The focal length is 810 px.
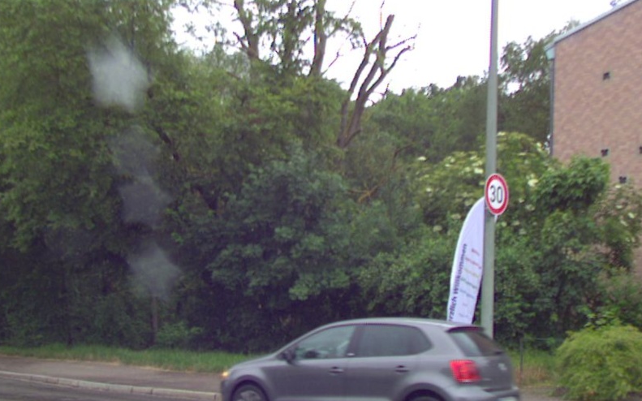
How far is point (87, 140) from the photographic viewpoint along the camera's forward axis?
2139 cm

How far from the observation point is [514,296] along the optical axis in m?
17.7

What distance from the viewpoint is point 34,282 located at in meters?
27.6

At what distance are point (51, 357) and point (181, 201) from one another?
6763 millimetres

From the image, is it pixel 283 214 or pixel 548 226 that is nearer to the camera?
pixel 548 226

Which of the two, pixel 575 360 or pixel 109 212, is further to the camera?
pixel 109 212

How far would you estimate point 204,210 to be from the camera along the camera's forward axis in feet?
68.4

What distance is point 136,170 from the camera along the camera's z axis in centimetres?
2089

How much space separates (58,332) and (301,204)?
11.7 meters

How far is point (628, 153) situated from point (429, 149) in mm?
37750

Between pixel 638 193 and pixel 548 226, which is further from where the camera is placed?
pixel 638 193

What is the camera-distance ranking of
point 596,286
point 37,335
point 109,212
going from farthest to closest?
point 37,335 → point 109,212 → point 596,286

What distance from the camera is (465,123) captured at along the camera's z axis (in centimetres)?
5400

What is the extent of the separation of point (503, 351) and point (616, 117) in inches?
649

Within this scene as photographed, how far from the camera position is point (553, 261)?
1798 centimetres

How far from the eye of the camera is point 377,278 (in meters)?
19.2

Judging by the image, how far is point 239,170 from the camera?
68.4 feet

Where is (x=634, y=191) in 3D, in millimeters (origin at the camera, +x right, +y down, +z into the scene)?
(8358, -146, 23161)

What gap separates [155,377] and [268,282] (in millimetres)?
3533

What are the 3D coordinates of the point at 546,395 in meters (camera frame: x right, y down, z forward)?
(2.26, 1.93, 8.35)

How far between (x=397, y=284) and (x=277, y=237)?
3.00m

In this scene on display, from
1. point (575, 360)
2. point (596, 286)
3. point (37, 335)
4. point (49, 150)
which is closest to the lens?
point (575, 360)

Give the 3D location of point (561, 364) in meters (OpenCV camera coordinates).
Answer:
(2.47, 1.67, 8.64)
